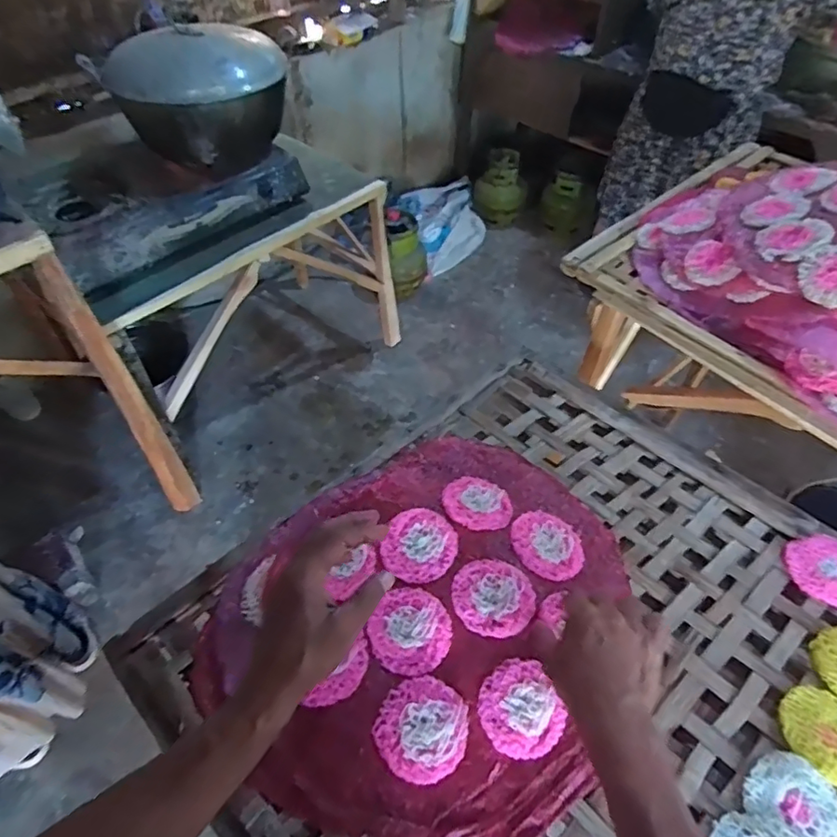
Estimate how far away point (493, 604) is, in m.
0.546
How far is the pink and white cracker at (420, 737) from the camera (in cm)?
48.1
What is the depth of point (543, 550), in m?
0.589
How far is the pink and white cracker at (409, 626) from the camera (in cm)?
52.8
